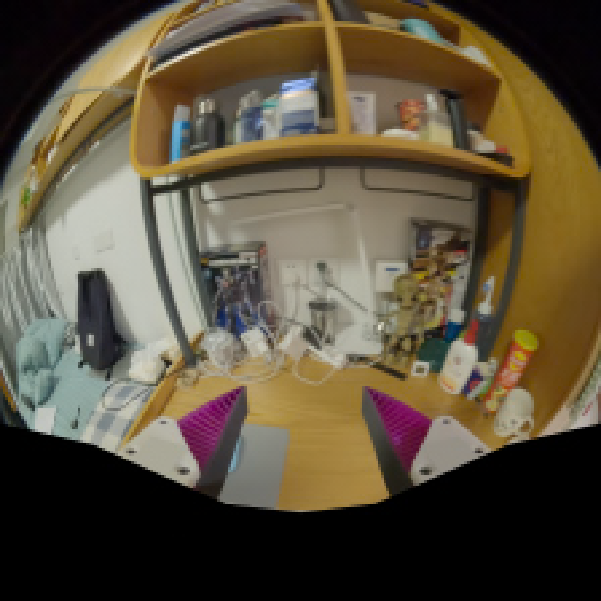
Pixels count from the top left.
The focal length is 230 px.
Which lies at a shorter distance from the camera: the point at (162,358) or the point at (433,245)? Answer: the point at (433,245)
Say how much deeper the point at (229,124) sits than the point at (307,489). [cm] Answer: 10.1 cm
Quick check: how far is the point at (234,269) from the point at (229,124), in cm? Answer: 39.6 cm
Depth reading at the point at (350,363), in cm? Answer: 62.3 cm
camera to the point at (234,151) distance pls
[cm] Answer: 31.1 cm
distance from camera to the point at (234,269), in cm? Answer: 63.4 cm
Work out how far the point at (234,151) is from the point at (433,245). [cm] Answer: 51.6 cm
